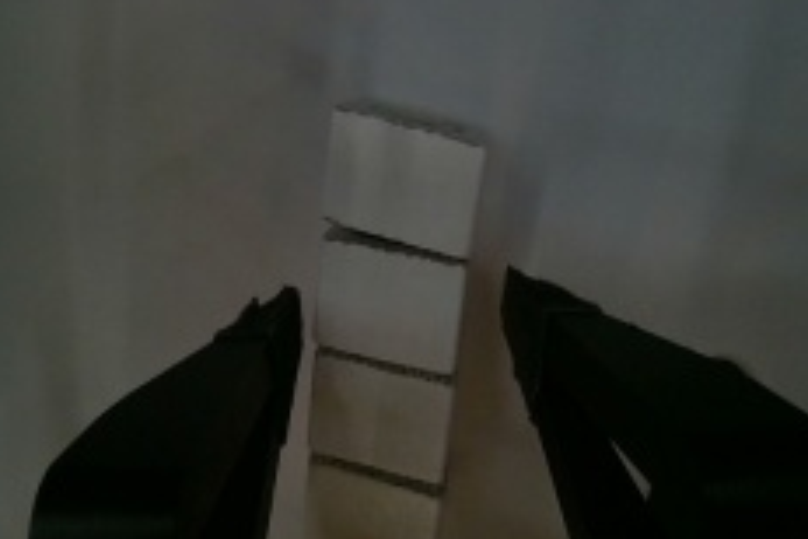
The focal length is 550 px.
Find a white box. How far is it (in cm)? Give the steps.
Position in the image: (417, 183)
Endpoints: (329, 159), (477, 198)
Size in pixels = √((477 - 329)² + (198 - 159)²) = 153 px
Actual size ≈ 3.7 cm
Depth = focal length · actual size / size in pixels = 550 · 3.7 / 153 = 13.3 cm
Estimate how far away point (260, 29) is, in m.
0.163
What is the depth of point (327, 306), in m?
0.139
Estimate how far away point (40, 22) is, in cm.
17.7
